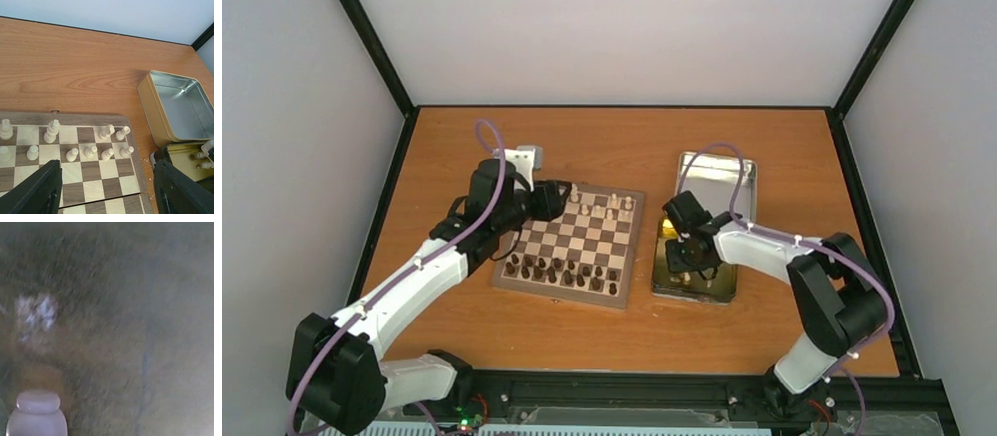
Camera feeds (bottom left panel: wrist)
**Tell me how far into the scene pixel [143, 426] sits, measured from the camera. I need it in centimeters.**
10.3 centimeters.

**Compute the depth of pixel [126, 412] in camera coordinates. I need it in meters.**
0.102 meters.

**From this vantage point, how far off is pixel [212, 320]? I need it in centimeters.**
10.2 centimeters.

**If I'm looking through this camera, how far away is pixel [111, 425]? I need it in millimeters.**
102 millimeters.

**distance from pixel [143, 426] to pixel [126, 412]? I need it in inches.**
0.2 inches.

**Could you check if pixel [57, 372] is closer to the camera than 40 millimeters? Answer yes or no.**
No.

